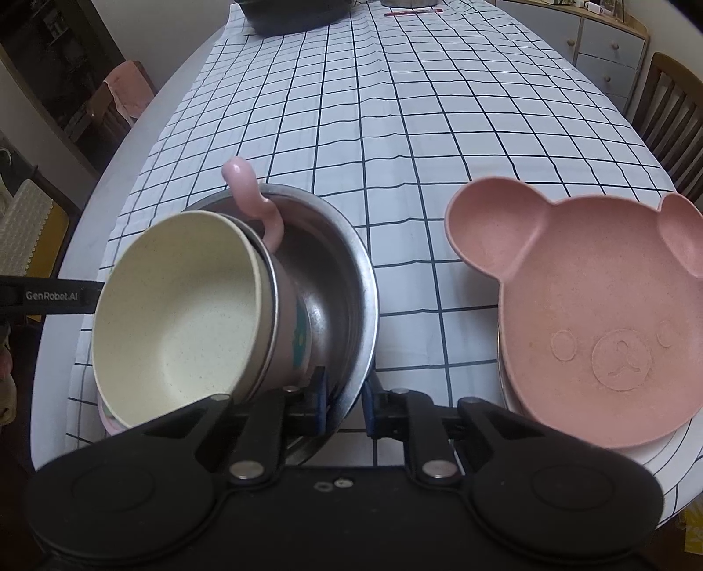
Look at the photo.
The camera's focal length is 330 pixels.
1. Estimate how far pixel <366, 121> lies from pixel <103, 267> in the physical scene.
Options: 34.0 centimetres | 66.0 centimetres | 17.5 centimetres
34.0 centimetres
2. What is the Euclidean distance between pixel <559, 335> and pixel <79, 423>?
Options: 24.0 centimetres | 40.9 centimetres
40.9 centimetres
3. Tell me which of pixel <79, 423> and pixel <474, 249> sits nearer to the lens.
Options: pixel <474, 249> | pixel <79, 423>
pixel <474, 249>
4. Report the point-to-point distance between pixel <574, 264> and pixel <474, 249>.
Options: 7.3 centimetres | 4.5 centimetres | 2.8 centimetres | 11.8 centimetres
7.3 centimetres
5. Is the distance from the camera to pixel <91, 327> smaller than the distance from the camera to pixel <574, 264>?
Options: Yes | No
No
6. Pixel <366, 121> is how far from the camera?
Options: 31.4 centimetres | 18.4 centimetres | 53.4 centimetres | 91.0 centimetres
31.4 centimetres
7. does the camera sit more than 8.6 centimetres from pixel <559, 335>
Options: Yes | No
Yes
8. I'd like the distance from the camera to pixel <103, 267>.
Options: 12.7 centimetres | 19.6 centimetres | 30.2 centimetres
30.2 centimetres
